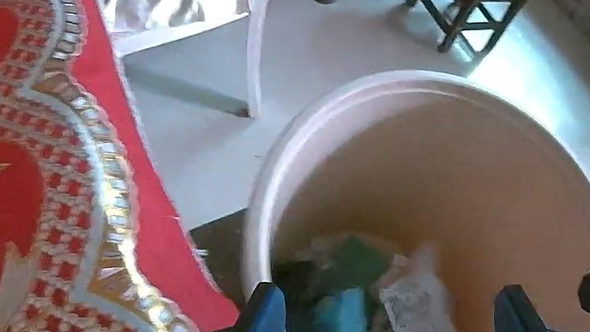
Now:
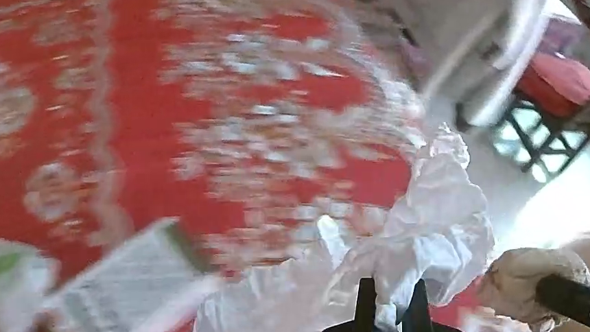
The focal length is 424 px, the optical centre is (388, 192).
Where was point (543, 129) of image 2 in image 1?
[458, 3]
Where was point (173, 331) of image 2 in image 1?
out of view
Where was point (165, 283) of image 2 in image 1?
out of view
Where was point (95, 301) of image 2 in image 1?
out of view
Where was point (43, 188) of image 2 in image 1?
out of view
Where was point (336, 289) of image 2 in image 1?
out of view
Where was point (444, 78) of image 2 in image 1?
out of view
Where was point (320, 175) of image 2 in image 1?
out of view
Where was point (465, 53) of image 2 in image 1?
out of view
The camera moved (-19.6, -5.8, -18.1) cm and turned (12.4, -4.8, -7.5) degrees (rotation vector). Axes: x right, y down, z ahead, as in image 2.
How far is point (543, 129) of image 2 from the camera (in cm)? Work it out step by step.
In image 1: (458, 3)
Lens distortion: too large to triangulate
Depth ≈ 173.0 cm
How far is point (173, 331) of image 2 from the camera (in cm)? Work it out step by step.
In image 1: out of view, so can't triangulate
Depth ≈ 22.0 cm
